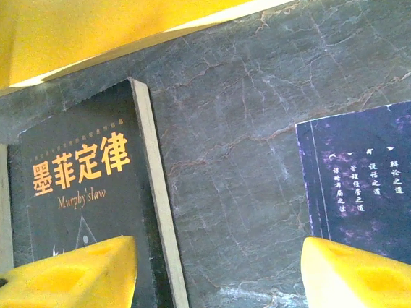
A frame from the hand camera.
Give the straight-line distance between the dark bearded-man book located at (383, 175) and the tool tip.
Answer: 8.1 centimetres
